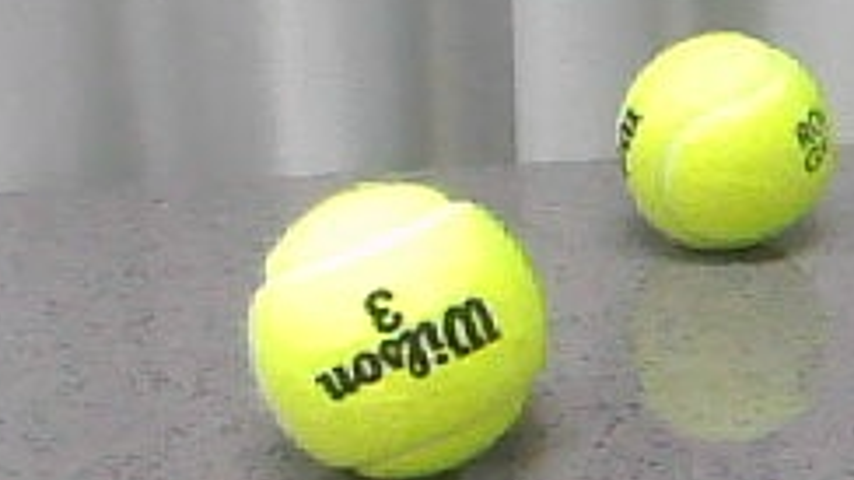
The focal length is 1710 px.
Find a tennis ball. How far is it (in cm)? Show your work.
Location: (397, 331)
Edges: (397, 183), (397, 478)
Apparent size = 478 − 183 = 295 px
Actual size ≈ 6.6 cm
Distance = focal length × actual size ÷ apparent size = 1710 × 6.6 ÷ 295 = 38.3 cm
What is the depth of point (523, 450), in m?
0.41
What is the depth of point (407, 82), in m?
0.69
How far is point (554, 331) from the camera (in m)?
0.49
